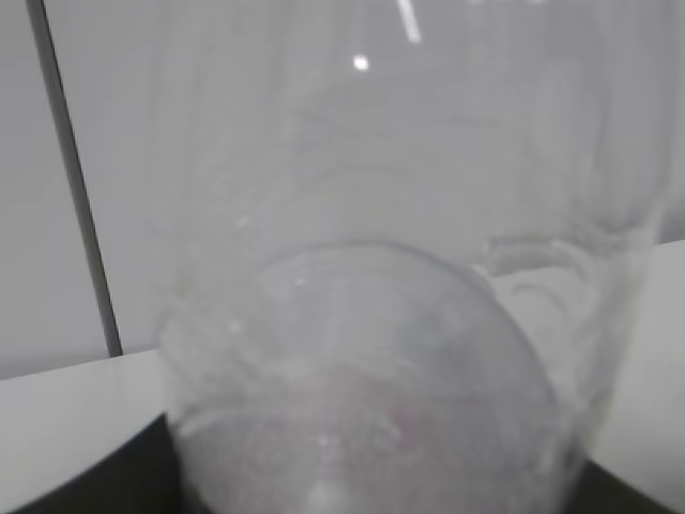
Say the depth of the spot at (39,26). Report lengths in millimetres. It's about 269 millimetres away.
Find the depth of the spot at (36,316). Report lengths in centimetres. 33.7 centimetres.
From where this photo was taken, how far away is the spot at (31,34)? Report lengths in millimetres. The spot at (31,34) sits about 269 millimetres away.
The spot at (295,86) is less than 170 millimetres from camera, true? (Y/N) N
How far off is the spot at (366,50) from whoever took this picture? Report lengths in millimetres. It's roughly 331 millimetres from the lens.
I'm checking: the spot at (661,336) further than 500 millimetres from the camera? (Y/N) N
